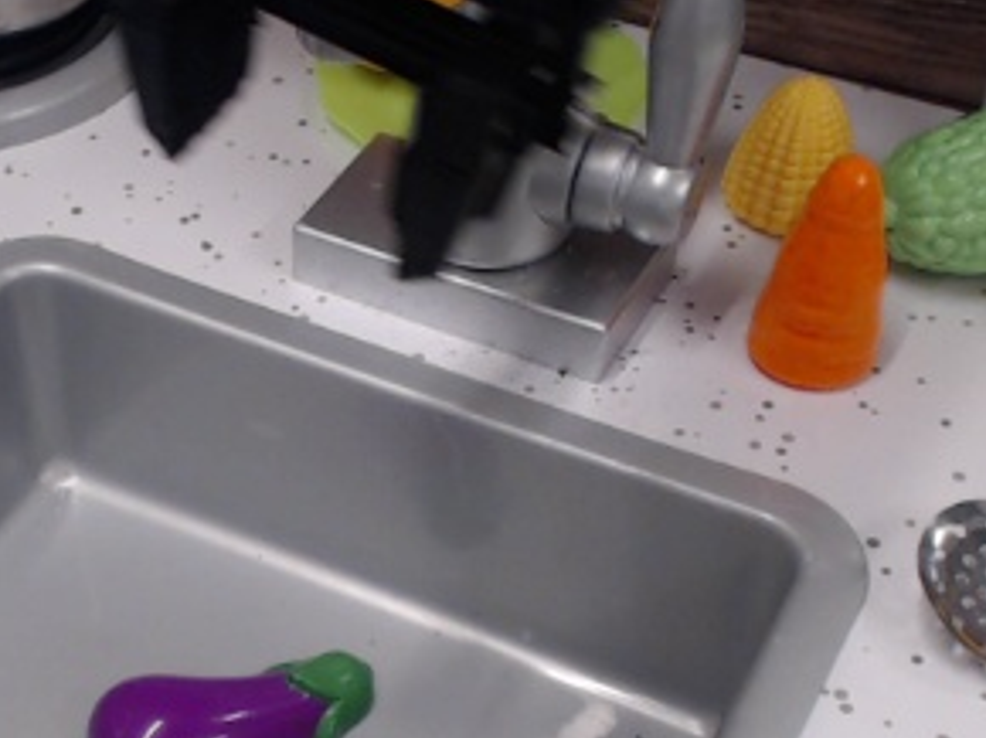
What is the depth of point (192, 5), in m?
0.375
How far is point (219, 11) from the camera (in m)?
0.385
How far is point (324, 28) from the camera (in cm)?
35.9
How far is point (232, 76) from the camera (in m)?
0.403
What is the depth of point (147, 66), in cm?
38.0
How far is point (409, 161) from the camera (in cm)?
35.4
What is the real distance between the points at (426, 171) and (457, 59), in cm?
2.2
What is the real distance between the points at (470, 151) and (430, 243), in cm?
2.7
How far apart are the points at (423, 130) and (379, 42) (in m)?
0.019
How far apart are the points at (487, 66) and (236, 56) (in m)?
0.077
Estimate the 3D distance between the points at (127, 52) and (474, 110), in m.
0.077
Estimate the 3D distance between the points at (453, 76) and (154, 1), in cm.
6.1
